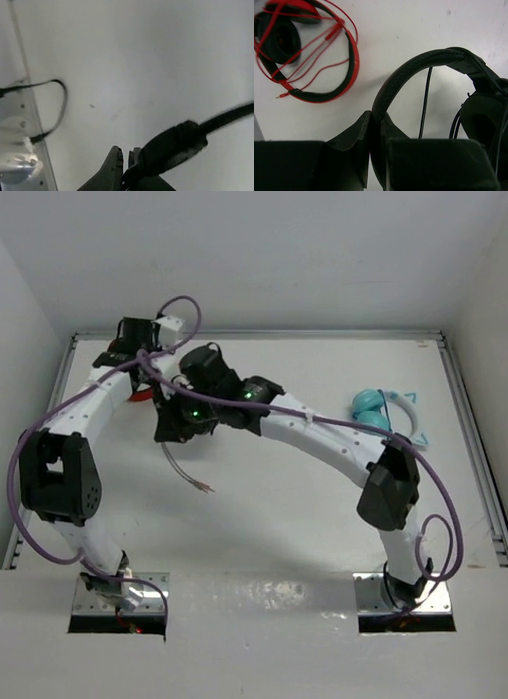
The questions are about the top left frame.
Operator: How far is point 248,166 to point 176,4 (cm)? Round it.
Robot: 23
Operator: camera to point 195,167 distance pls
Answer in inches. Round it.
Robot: 15
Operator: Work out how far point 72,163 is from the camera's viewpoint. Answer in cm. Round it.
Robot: 43
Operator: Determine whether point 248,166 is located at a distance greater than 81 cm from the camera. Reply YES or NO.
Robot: NO
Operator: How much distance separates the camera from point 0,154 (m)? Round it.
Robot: 0.38
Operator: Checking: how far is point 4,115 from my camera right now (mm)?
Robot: 465
